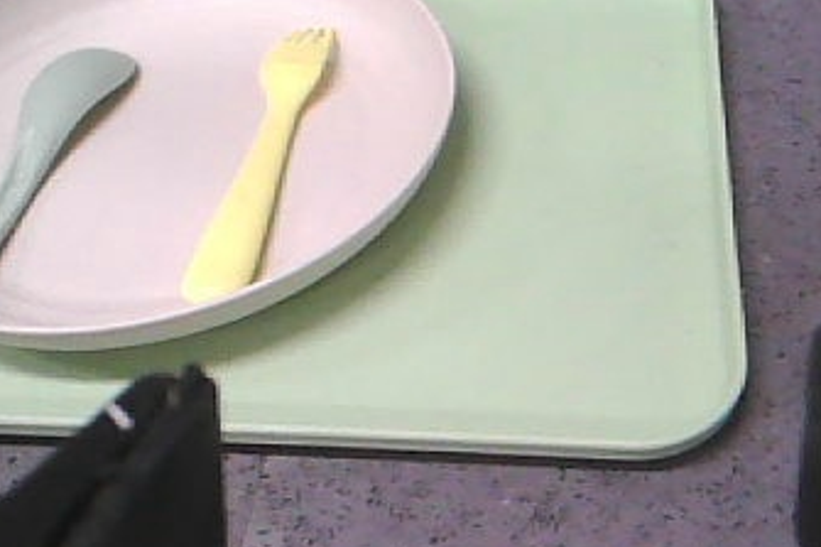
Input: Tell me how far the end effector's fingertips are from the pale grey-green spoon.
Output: Approx. 397 millimeters
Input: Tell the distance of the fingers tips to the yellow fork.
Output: Approx. 309 millimeters
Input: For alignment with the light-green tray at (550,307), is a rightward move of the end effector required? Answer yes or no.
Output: Yes
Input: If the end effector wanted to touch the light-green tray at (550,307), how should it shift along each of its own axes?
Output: Right: 18 millimeters, down: 123 millimeters, forward: 248 millimeters
